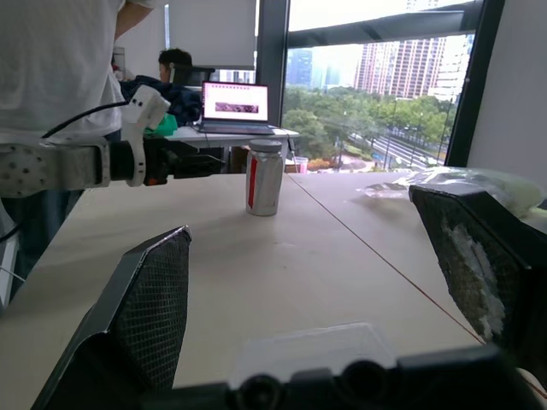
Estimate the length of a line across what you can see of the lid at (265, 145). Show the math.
Real size ≈ 4.7 cm
Endpoints: (249, 144), (281, 146)
Size in pixels = sqrt((281 - 249)^2 + (146 - 144)^2) = 32 px
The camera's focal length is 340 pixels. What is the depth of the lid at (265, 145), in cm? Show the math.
Distance = focal length * real size / size in pixels = 340 * 4.7 / 32 = 49.9 cm
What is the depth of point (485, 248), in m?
0.07
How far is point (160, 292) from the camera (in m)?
0.08
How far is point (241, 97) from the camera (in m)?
1.70
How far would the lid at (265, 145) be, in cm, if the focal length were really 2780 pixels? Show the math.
Distance = focal length * real size / size in pixels = 2780 * 4.7 / 32 = 408.3 cm
